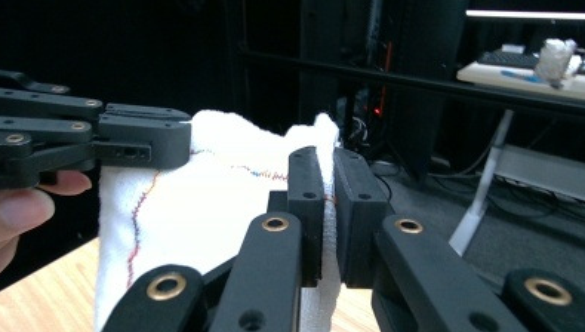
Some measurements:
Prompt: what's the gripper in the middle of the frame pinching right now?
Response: a white towel

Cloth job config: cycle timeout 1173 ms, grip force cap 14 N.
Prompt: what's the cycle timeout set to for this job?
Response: 1173 ms

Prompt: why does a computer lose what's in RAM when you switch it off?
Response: Ordinary RAM is volatile, so it needs constant power to keep its data.

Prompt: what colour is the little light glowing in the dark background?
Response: red

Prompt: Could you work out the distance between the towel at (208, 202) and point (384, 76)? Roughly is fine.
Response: It's about 94 cm.

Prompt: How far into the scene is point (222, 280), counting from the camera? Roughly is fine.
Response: Its depth is about 6 cm.

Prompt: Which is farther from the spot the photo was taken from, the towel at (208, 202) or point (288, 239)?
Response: That would be the towel at (208, 202).

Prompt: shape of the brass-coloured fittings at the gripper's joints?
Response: round, like rings

